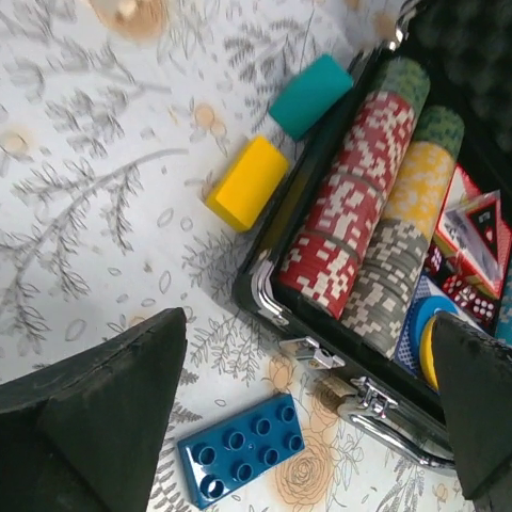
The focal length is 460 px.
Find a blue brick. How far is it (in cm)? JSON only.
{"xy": [248, 443], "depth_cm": 22.9}
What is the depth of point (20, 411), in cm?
6.7
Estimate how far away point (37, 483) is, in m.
0.070
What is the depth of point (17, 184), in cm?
19.0
